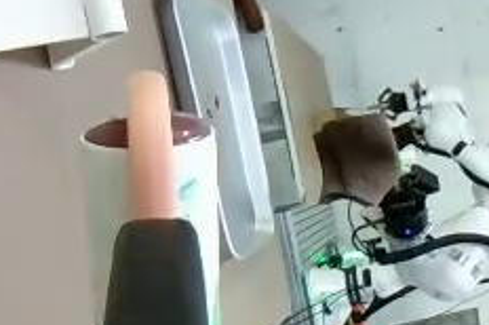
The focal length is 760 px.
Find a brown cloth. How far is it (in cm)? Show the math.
Location: (355, 146)
Endpoints: (352, 117), (362, 203)
Span in the image = √((362 - 352)² + (203 - 117)²) = 87 px
Physical span ≈ 13.0 cm
Distance = focal length × physical span / span in the image = 760 × 13.0 / 87 = 113.6 cm
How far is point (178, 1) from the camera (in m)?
0.934
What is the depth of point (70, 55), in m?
0.577
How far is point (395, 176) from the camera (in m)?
1.090
